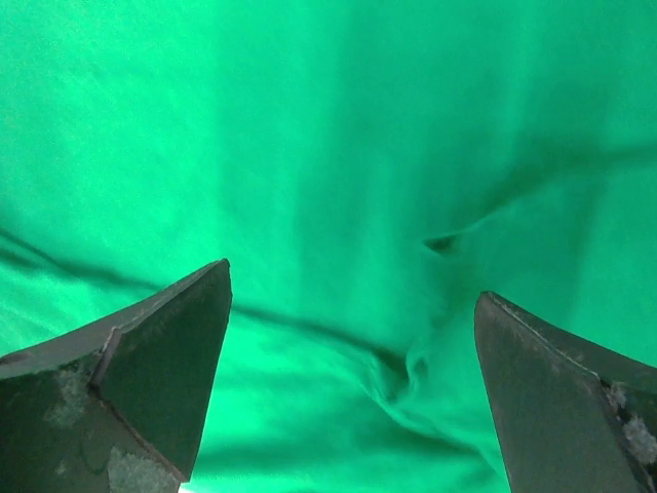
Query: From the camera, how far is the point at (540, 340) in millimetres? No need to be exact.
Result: ~95 millimetres.
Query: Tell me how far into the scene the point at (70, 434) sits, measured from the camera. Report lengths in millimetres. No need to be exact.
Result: ~71 millimetres.
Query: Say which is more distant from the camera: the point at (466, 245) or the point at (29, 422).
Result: The point at (466, 245).
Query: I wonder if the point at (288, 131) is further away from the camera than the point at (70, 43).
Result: No.
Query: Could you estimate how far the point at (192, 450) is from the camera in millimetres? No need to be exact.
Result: ~123 millimetres.
